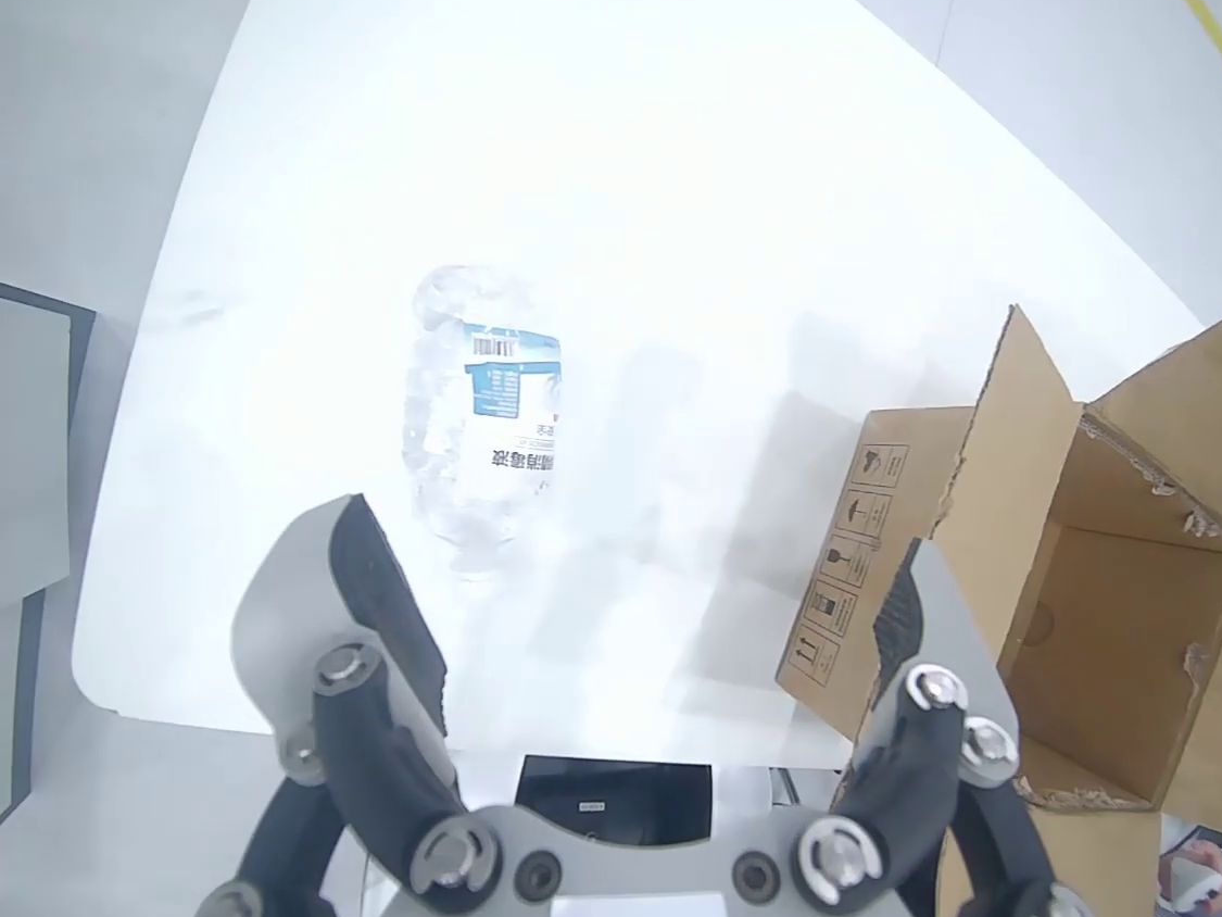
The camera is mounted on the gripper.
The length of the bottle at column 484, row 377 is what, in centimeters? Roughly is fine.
18 centimeters
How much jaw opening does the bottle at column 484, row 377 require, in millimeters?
80 millimeters
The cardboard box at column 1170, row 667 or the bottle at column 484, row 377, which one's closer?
the bottle
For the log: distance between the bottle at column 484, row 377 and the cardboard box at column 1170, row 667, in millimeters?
585 millimeters
